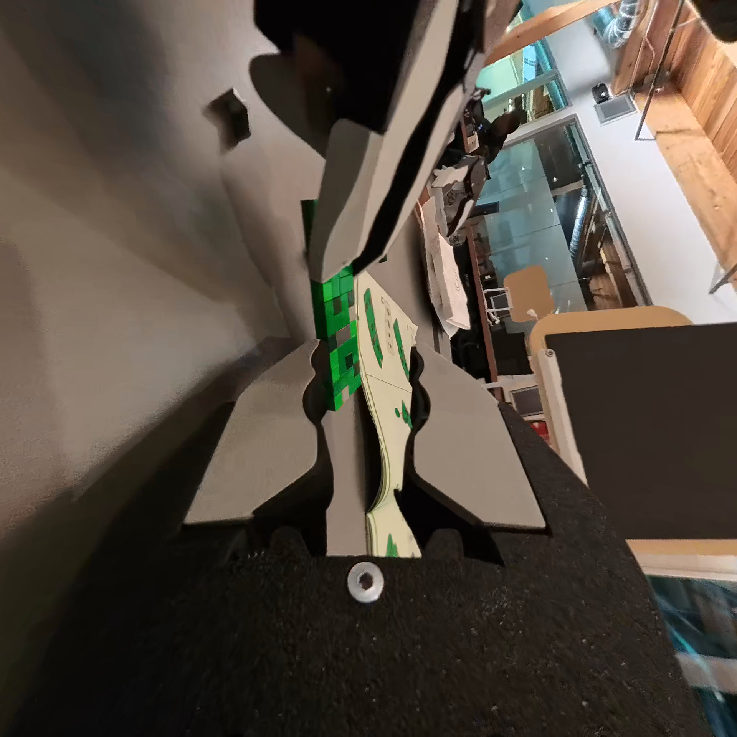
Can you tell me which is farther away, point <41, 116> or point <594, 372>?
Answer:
Point <594, 372> is the farther one.
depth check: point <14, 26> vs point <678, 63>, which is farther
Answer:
Probably point <678, 63>.
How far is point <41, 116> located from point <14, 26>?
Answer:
It's about 21 mm.
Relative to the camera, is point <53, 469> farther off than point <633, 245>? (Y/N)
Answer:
N
